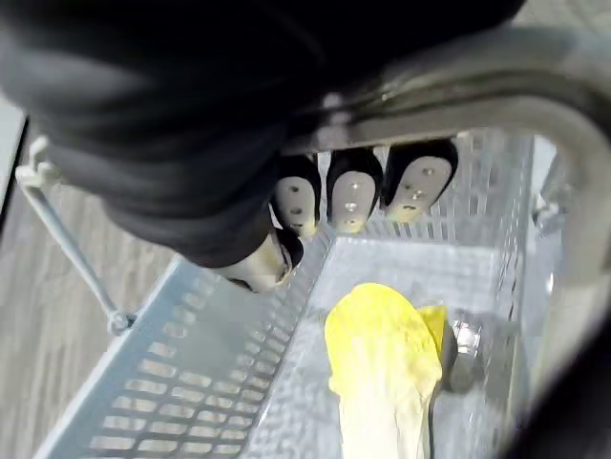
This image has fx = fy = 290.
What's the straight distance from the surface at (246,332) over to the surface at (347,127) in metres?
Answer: 0.262 meters
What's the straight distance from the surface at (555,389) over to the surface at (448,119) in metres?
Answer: 0.175 meters
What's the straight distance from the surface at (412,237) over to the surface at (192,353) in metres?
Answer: 0.266 meters
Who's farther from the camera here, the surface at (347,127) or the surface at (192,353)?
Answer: the surface at (192,353)
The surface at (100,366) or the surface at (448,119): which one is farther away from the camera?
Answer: the surface at (100,366)
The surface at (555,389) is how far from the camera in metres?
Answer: 0.152 meters
